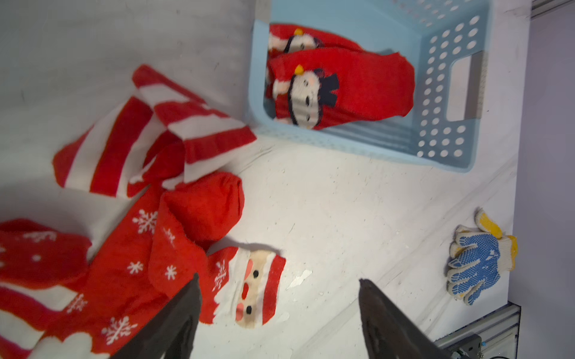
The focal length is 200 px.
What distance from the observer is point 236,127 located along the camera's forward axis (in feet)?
0.574

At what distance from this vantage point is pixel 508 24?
0.442 meters

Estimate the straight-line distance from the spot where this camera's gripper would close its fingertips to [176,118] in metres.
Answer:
0.119

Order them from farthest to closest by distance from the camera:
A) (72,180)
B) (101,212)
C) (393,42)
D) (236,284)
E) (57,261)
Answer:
(393,42), (236,284), (101,212), (72,180), (57,261)

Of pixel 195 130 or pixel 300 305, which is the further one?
pixel 300 305

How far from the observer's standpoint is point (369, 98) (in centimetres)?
26.6

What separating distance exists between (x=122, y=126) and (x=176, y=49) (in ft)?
0.288

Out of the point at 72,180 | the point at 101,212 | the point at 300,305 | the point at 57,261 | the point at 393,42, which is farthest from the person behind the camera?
the point at 393,42

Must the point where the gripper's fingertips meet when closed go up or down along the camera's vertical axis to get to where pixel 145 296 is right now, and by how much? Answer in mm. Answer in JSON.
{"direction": "down", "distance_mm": 51}

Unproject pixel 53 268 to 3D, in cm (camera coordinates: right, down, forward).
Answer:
(-14.3, 5.4, 12.5)

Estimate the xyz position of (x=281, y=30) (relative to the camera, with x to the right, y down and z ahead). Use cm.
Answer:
(-0.2, -14.7, 21.6)

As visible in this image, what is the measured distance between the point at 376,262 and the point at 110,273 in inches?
12.85

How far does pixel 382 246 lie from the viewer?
31.3 cm

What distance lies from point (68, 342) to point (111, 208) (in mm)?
101

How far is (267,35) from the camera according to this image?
13.9 cm

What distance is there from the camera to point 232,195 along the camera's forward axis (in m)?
0.176

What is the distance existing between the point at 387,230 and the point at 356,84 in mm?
211

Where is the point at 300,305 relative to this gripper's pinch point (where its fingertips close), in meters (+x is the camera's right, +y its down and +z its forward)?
(0.022, 0.104, 0.162)

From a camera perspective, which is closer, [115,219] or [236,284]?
[115,219]

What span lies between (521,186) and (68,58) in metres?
0.850

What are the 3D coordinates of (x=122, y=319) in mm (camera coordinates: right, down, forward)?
(-138, 116, 173)

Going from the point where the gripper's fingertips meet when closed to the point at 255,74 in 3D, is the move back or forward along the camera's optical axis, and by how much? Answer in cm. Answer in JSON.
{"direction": "forward", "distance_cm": 4.2}

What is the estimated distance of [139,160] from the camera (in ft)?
0.567

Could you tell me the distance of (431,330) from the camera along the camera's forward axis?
378 mm

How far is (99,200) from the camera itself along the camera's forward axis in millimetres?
173

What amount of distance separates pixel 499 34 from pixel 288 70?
53.9 centimetres
